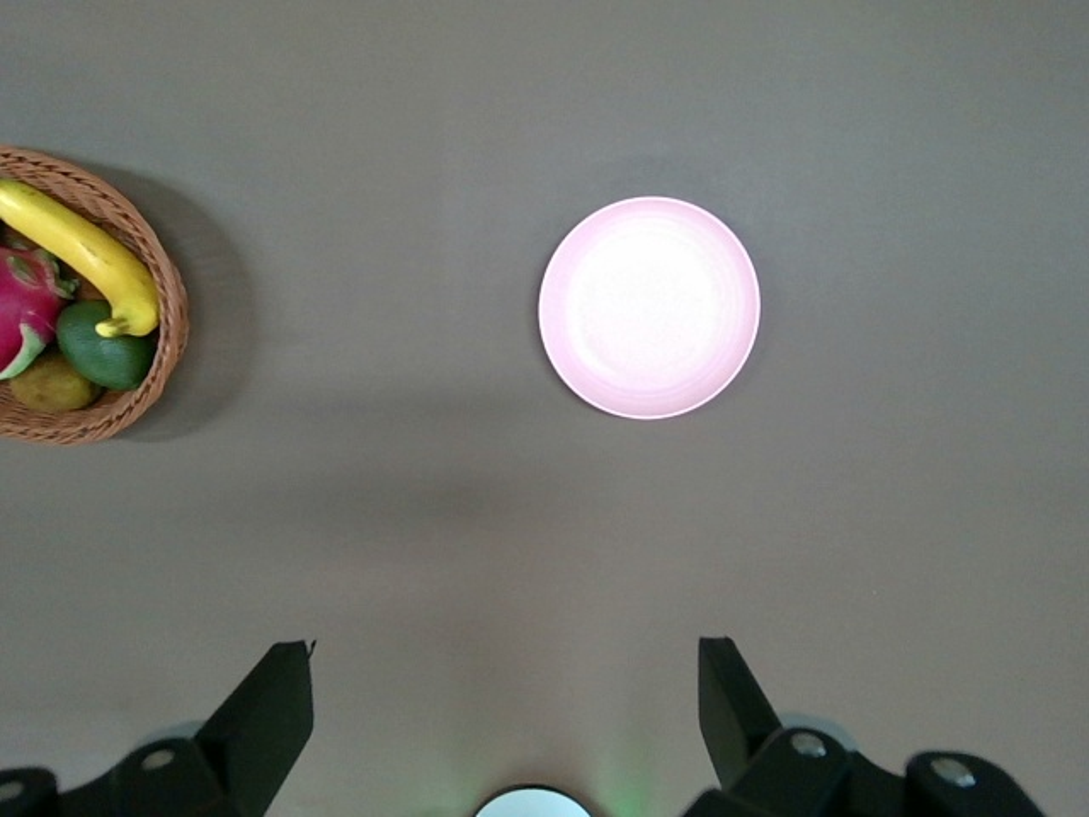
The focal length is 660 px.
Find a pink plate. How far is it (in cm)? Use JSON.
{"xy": [649, 310], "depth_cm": 60.2}
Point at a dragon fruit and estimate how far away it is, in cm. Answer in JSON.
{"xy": [36, 293], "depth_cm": 54.5}
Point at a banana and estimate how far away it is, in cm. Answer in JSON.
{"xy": [39, 217], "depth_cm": 54.2}
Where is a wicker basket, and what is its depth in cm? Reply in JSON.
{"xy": [55, 177], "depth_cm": 54.1}
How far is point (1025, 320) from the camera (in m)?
0.60
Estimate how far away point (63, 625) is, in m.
0.68
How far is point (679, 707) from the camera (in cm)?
68.3
